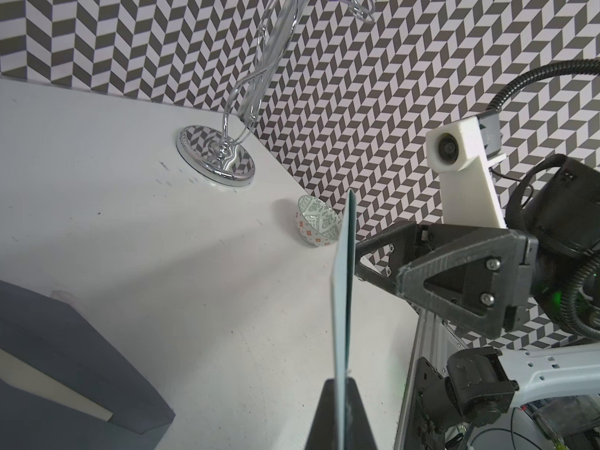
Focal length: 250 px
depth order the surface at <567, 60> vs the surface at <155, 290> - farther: surface at <567, 60>
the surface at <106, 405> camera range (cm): 22.3
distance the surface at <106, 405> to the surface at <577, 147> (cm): 78.7
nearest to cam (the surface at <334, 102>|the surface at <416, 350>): surface at <416, 350>
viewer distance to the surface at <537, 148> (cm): 47.1
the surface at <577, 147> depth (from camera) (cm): 44.0
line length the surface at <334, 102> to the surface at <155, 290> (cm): 57.6
